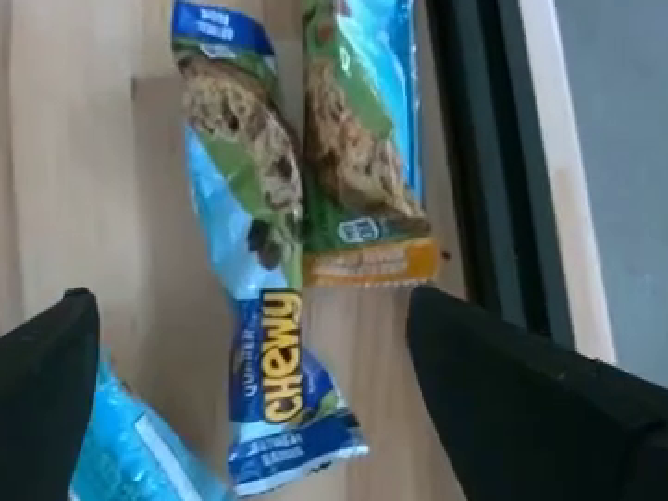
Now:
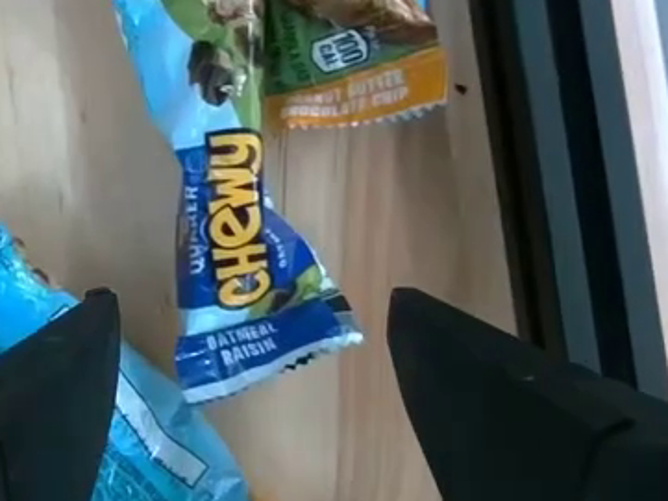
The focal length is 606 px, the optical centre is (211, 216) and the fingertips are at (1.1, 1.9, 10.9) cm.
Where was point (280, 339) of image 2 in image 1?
[306, 447]
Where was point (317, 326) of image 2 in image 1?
[334, 438]
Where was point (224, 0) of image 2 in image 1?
[278, 192]
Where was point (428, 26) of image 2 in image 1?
[423, 220]
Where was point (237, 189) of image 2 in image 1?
[283, 334]
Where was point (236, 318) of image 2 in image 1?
[275, 430]
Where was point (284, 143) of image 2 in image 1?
[311, 295]
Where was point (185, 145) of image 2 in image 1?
[244, 297]
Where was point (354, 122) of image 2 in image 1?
[366, 284]
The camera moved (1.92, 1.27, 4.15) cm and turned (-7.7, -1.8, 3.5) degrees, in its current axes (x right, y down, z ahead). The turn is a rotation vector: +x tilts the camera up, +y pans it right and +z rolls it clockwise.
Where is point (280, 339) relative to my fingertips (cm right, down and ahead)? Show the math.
In image 1: (306, 447)
Lens distortion: small
Without the rotation = (306, 447) rotated by (7.7, 1.8, -3.5) degrees = (332, 352)
Disparity in x = 332 - 280 = 52 px
Pixels from centre = 332 - 211 = 121 px
Depth = (focal length · move right - pixels from centre · move ahead) / disparity = (606 · 1.92 - 121 · 4.15) / 52 = (1163.52 - 502.15) / 52 = 661.37 / 52 = 12.7 cm
Right of the camera = (x - centre x) · depth / focal length = (280 - 211) · 12.7 / 606 = 1.4 cm
Down from the camera = (y - centre y) · depth / focal length = (339 - 216) · 12.7 / 606 = 2.6 cm
Offset = (right, down, depth) - fingertips = (1.4, 2.6, 12.7) - (1.1, 1.9, 10.9) = (0.3, 0.7, 1.8) cm
Between the fingers? maybe
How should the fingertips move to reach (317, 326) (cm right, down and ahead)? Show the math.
In image 1: (334, 438)
Lens distortion: small
Without the rotation = (334, 438) rotated by (7.7, 1.8, -3.5) degrees = (359, 343)
Disparity in x = 359 - 317 = 42 px
Pixels from centre = 359 - 211 = 148 px
Depth = (focal length · move right - pixels from centre · move ahead) / disparity = (606 · 1.92 - 148 · 4.15) / 42 = (1163.52 - 614.2) / 42 = 549.32 / 42 = 13.1 cm
Right of the camera = (x - centre x) · depth / focal length = (317 - 211) · 13.1 / 606 = 2.3 cm
Down from the camera = (y - centre y) · depth / focal length = (326 - 216) · 13.1 / 606 = 2.4 cm
Offset = (right, down, depth) - fingertips = (2.3, 2.4, 13.1) - (1.1, 1.9, 10.9) = (1.2, 0.5, 2.2) cm
Between the fingers? no
